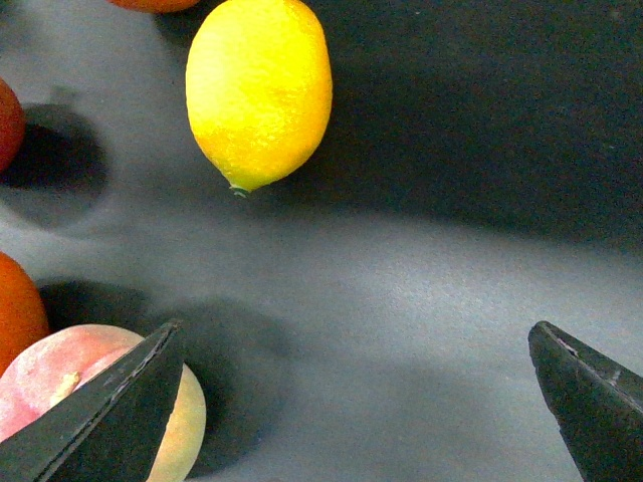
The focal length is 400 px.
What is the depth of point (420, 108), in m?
0.212
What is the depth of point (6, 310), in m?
0.177
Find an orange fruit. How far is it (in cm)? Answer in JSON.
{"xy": [15, 312], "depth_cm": 18.0}
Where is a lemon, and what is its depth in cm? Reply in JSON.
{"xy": [258, 90], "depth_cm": 15.5}
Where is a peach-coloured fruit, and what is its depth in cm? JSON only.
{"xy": [60, 382], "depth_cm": 14.5}
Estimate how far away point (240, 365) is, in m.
0.202
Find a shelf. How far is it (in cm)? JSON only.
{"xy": [452, 252], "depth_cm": 19.4}
